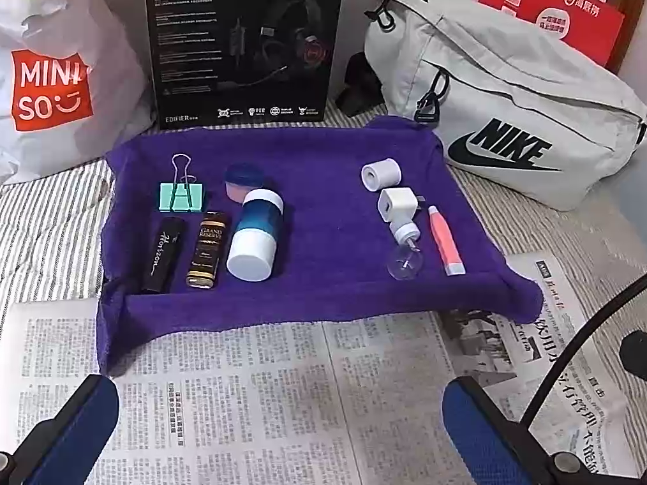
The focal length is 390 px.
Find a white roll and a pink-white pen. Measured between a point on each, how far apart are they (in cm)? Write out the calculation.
White roll: pixel (384, 173), depth ≈ 38.1 cm
Pink-white pen: pixel (441, 231), depth ≈ 35.6 cm
Difference in the image plane ≈ 7.8 cm
Depth difference = 38.1 − 35.6 = 2.5 cm
Distance = √(difference in the image plane² + depth difference²) = √(7.8² + 2.5²) = 8.2 cm
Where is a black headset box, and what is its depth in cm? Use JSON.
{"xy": [242, 15], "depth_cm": 35.2}
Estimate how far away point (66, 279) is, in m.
0.32
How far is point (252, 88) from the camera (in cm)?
42.9
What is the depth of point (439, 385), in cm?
27.8
